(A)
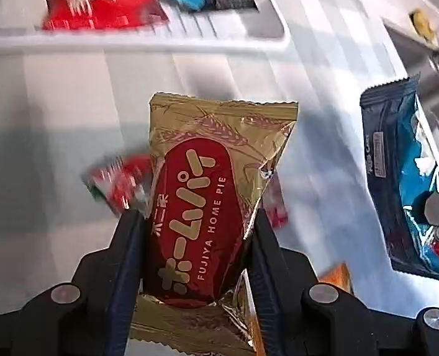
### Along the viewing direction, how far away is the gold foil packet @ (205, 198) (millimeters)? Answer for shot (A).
About 109 millimeters

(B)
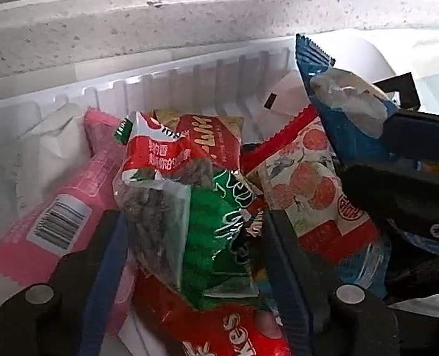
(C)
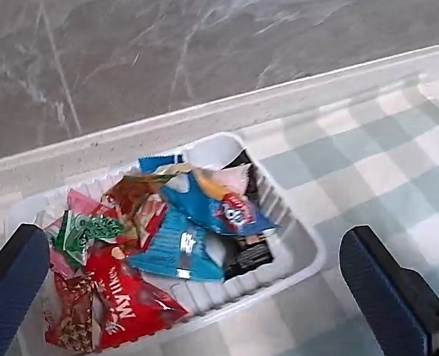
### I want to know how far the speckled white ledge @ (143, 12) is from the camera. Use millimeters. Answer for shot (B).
About 184 millimeters

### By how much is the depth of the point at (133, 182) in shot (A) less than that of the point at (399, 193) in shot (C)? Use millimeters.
211 millimeters

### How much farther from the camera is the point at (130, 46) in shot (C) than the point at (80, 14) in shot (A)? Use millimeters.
166 millimeters

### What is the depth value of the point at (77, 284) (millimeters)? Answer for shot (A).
About 86 millimeters

